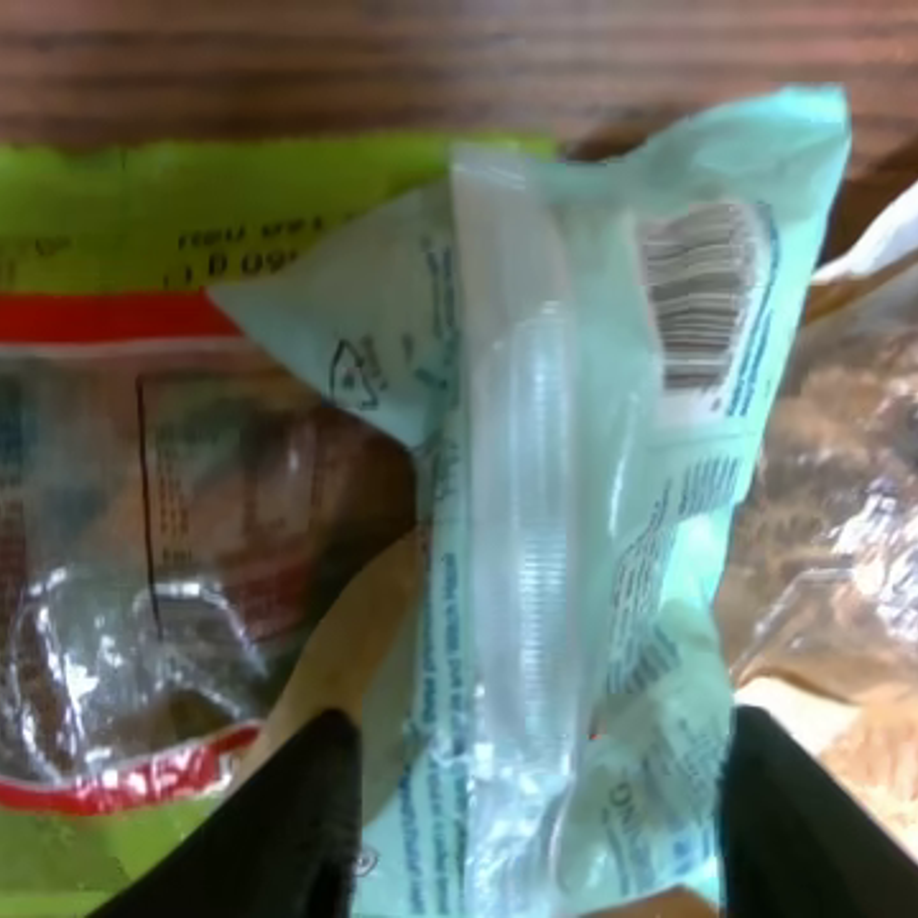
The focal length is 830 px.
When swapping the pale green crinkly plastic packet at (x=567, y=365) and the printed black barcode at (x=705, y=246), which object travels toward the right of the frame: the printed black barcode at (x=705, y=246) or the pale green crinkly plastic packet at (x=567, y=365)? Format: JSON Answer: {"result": "the pale green crinkly plastic packet"}
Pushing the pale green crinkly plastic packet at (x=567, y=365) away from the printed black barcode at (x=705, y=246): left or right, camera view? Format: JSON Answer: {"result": "left"}
